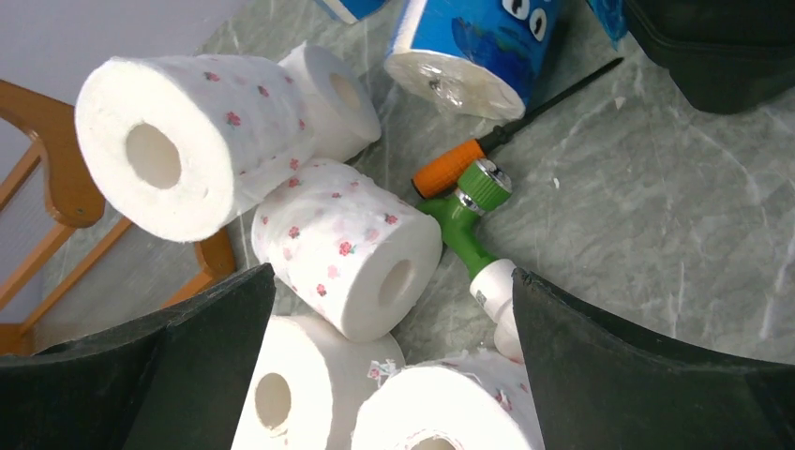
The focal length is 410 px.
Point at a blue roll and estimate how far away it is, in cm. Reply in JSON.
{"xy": [468, 47], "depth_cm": 25.7}
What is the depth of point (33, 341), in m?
0.68
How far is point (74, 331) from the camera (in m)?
0.62
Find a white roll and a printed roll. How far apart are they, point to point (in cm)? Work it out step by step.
White roll: pixel (343, 116), depth ≈ 33.8 cm
Printed roll: pixel (194, 124), depth ≈ 22.9 cm
Gap in the image plane ≈ 7.5 cm
Depth gap = 33.8 − 22.9 = 10.9 cm
Distance = √(gap in the image plane² + depth gap²) = √(7.5² + 10.9²) = 13.2 cm
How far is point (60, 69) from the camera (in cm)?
57.9
